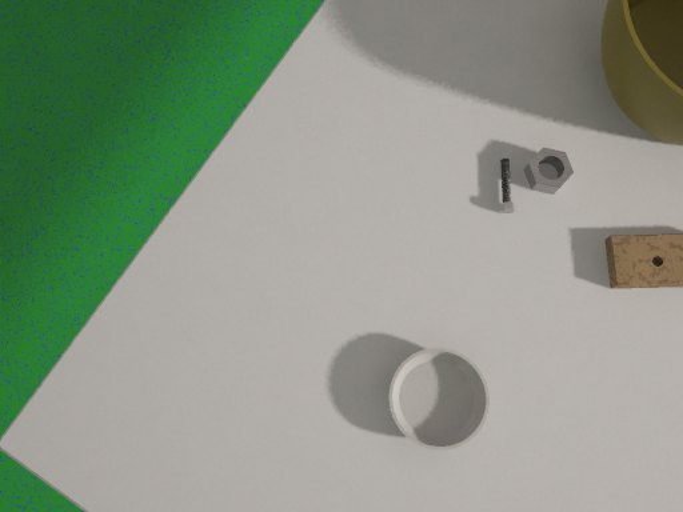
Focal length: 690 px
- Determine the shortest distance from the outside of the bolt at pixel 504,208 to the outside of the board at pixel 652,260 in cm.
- 6.1 centimeters
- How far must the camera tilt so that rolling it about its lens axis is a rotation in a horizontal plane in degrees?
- 13°
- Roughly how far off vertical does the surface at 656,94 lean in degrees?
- 3°
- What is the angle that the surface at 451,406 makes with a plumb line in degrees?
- 90°
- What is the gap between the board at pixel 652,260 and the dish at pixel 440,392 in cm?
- 10.4 centimeters
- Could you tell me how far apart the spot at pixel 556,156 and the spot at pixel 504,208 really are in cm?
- 4.9 centimeters
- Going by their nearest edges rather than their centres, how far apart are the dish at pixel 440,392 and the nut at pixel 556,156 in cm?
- 12.2 centimeters
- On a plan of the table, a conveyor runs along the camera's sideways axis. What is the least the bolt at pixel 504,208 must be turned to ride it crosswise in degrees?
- 2°
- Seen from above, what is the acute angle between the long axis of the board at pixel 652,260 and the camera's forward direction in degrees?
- 90°
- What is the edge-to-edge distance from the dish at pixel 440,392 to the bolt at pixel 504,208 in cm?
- 9.8 centimeters
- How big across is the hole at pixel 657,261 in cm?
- 0.7 centimeters
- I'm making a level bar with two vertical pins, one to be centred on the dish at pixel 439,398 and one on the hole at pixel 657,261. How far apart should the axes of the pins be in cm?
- 16.5 centimeters
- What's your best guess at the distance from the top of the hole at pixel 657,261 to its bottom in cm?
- 0.8 centimeters
